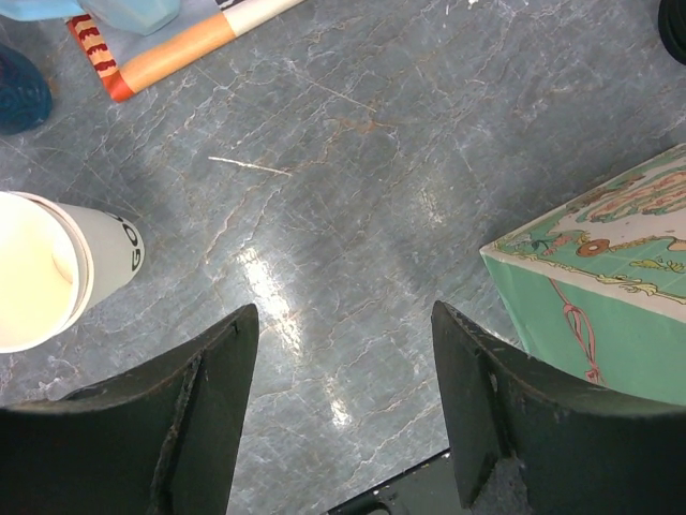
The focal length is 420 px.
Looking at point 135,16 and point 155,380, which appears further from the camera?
point 135,16

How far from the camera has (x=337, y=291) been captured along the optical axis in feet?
1.212

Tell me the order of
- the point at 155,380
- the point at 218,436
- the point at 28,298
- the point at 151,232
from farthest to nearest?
the point at 151,232 → the point at 28,298 → the point at 218,436 → the point at 155,380

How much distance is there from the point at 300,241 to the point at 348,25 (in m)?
0.184

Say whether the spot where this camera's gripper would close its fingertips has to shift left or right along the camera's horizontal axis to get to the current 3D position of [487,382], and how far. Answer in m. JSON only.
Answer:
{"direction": "right", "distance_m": 0.031}

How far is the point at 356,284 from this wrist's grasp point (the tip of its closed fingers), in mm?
221

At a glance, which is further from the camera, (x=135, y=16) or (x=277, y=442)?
(x=277, y=442)

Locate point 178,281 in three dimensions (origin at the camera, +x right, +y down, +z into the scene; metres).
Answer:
(-0.146, 0.019, 0.358)

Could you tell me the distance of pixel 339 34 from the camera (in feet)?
1.129

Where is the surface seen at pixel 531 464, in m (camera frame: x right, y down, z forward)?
(0.030, 0.033, 0.068)

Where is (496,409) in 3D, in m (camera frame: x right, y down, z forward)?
(0.030, 0.030, 0.084)

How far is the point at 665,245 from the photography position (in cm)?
21.5

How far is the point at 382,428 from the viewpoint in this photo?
388 mm

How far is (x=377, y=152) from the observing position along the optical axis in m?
0.358

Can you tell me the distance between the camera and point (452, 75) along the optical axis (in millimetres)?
355

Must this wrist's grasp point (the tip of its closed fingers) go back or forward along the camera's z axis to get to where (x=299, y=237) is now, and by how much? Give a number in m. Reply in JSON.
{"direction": "forward", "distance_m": 0.212}

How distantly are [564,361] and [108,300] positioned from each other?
1.198ft

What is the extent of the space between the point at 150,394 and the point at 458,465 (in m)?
0.083

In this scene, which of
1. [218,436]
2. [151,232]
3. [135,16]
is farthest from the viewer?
[151,232]

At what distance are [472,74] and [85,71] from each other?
31.7 cm

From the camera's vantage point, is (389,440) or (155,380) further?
(389,440)

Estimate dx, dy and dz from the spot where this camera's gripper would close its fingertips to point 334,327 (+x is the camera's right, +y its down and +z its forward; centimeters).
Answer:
(-1.1, 4.2, 22.4)

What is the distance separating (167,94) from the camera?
0.339 metres

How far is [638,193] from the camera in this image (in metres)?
0.302

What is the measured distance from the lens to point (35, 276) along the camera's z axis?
0.248 metres

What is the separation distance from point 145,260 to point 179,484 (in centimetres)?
30.9

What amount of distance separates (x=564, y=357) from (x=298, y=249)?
221 millimetres
